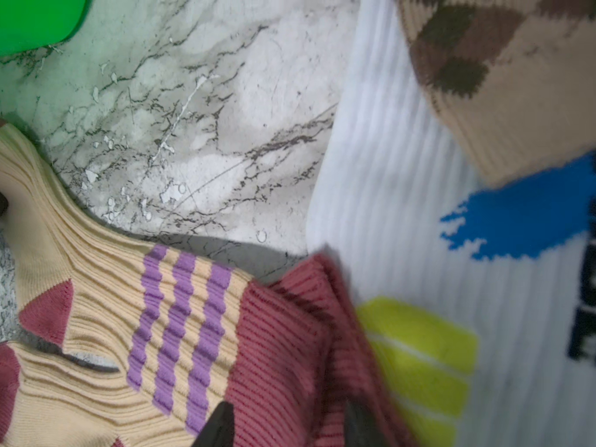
Would the gripper be moving toward the white patched sock at pixel x=560, y=295 if it shifted to the right?

yes

For a robot that picked up the stacked maroon cuffs at pixel x=279, y=376, which way would it carry it to reach the white patched sock at pixel x=560, y=295, left or right in the frame?

right

Taking the stacked maroon cuffs at pixel x=279, y=376 as the starting point, is the white patched sock at pixel x=560, y=295 up or down in the frame?

up

